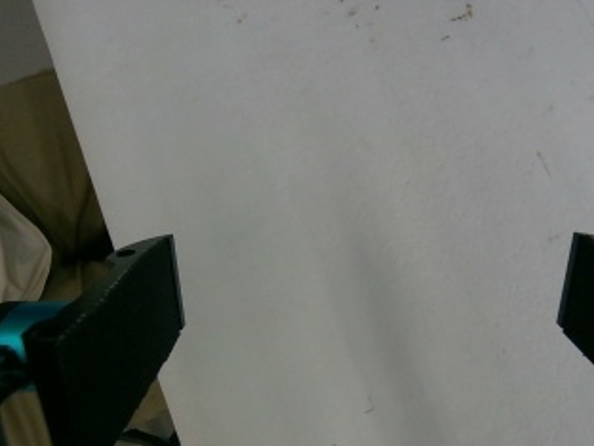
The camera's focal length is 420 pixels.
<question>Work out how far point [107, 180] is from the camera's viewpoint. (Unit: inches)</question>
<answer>10.1 inches or so.</answer>
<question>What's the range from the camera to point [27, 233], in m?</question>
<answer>About 0.402 metres.</answer>
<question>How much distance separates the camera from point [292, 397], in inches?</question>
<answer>About 8.5 inches.</answer>
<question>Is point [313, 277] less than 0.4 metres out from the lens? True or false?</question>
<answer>True.</answer>
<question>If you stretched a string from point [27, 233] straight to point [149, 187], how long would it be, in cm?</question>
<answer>I'd say 22.6 centimetres.</answer>
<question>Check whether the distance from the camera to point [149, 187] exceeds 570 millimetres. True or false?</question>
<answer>False.</answer>
